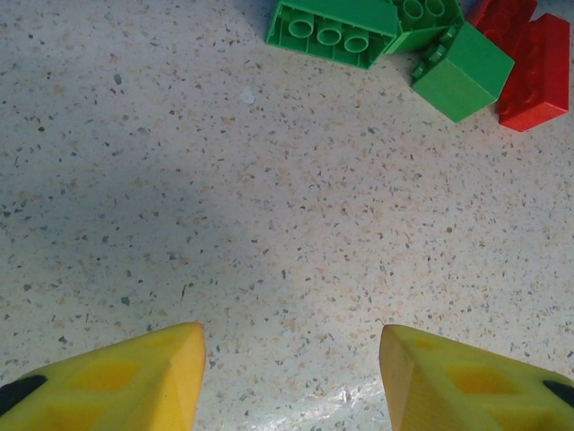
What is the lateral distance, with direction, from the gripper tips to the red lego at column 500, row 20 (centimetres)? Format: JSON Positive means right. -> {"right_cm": 12.9}
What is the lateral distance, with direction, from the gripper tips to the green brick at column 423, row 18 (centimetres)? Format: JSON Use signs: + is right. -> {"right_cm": 7.6}
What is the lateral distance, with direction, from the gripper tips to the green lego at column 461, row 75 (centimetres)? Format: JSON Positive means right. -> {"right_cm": 9.2}
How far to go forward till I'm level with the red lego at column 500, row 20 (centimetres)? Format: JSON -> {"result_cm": 18.3}
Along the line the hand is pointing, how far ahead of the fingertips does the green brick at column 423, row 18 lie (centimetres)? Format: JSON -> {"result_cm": 16.6}
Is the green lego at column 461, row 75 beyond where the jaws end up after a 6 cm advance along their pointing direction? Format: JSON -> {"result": true}
